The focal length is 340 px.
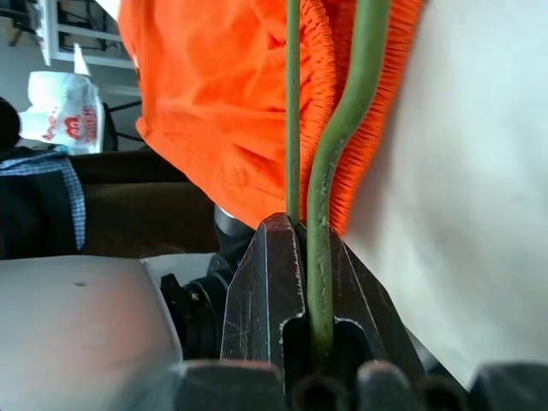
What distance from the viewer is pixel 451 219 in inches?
4.53

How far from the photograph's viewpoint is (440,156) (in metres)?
0.115

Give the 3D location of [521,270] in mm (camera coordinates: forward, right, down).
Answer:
(100, 75, 19)

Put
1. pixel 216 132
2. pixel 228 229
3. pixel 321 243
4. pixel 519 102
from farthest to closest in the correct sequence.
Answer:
pixel 228 229
pixel 216 132
pixel 519 102
pixel 321 243

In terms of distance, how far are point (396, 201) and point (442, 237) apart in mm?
21

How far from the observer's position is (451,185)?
114mm

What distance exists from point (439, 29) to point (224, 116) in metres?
0.119

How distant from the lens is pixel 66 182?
73.8cm

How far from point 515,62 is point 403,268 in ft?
0.254

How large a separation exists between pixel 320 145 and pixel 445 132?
73 mm

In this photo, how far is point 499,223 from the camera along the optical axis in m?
0.104

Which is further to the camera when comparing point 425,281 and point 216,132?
point 216,132

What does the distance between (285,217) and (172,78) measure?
0.773 feet

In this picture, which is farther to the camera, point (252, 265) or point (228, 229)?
point (228, 229)

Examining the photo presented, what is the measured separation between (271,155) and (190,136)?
10.2 cm

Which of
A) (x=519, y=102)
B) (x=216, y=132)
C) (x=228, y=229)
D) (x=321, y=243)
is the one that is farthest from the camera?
(x=228, y=229)

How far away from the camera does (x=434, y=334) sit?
124 mm

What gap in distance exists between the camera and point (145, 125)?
320 mm

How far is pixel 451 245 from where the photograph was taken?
116 mm

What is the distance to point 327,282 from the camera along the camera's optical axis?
0.061 m

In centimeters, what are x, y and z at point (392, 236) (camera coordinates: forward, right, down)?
(13.6, 4.9, 1.3)

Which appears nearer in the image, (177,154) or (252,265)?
(252,265)

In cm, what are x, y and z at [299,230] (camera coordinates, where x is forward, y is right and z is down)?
(8.3, 0.7, 0.6)
